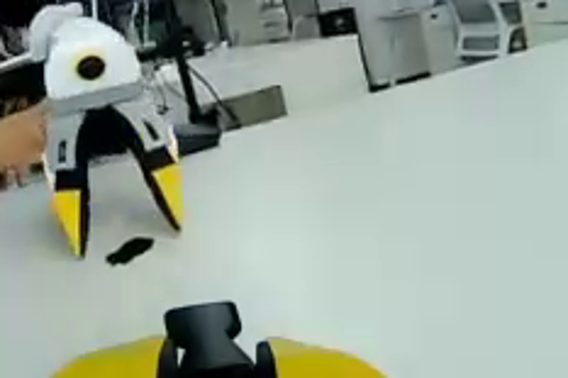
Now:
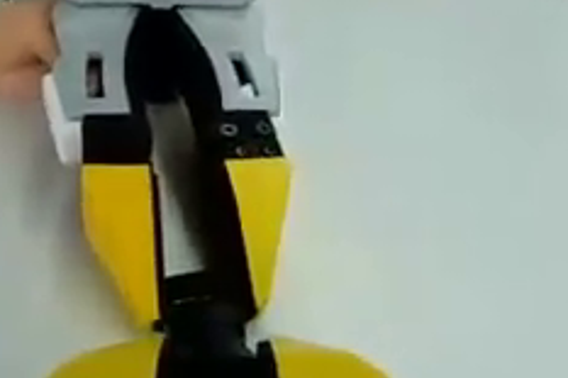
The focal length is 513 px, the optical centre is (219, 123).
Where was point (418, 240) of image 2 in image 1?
[343, 312]
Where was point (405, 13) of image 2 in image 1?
[362, 130]
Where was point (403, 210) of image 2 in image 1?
[334, 294]
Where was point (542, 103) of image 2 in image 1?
[475, 174]
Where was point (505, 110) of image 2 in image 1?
[438, 191]
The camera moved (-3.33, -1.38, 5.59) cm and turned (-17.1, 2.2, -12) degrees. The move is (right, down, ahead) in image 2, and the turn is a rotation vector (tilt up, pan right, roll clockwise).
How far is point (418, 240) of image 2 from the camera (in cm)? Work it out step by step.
In image 1: (343, 312)
Lens distortion: too large to triangulate
Depth: about 15.7 cm
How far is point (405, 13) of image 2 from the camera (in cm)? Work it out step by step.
In image 1: (362, 130)
Lens distortion: too large to triangulate
Depth: about 43.6 cm
